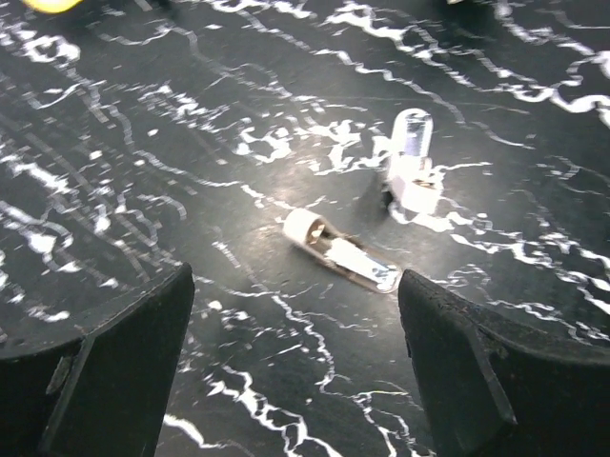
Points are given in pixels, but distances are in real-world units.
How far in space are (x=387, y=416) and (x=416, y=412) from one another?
0.075 feet

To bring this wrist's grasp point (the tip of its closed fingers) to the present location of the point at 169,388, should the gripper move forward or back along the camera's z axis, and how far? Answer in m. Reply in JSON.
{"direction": "back", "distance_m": 0.025}

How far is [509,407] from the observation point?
0.071m

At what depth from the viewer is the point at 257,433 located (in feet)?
0.916

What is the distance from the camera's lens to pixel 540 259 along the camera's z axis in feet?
0.973

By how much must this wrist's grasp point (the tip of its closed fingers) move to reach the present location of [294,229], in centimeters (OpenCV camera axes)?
(0.0, -1.9, 7.5)

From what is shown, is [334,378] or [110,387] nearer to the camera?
[110,387]

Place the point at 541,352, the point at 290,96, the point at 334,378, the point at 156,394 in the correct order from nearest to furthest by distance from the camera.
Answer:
the point at 541,352 → the point at 156,394 → the point at 334,378 → the point at 290,96

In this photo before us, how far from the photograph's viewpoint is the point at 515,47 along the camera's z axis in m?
0.313

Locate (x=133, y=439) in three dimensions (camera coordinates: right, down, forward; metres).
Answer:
(-0.043, 0.055, 0.098)

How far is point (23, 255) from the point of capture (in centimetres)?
28.8

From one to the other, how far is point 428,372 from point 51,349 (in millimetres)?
99

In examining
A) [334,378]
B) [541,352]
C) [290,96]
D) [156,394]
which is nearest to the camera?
[541,352]

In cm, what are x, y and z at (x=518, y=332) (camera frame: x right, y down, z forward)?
(5.0, 2.3, 8.4)

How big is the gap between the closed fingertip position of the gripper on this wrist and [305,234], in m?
0.075

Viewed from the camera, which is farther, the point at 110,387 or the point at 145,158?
the point at 145,158

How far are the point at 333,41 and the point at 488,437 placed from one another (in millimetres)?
308

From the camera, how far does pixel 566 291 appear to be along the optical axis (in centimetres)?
29.4

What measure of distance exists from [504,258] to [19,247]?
0.383 m

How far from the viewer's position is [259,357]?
0.934ft

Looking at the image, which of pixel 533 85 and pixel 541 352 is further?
pixel 533 85

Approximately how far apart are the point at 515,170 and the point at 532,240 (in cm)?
5.8

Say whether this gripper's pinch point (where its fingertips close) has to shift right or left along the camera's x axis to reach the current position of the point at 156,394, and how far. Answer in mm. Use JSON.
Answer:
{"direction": "left", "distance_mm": 41}

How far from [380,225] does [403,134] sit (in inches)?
2.94

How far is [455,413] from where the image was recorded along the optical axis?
9.5cm

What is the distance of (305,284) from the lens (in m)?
0.291

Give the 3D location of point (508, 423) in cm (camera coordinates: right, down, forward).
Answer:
(4.0, 3.7, 7.1)
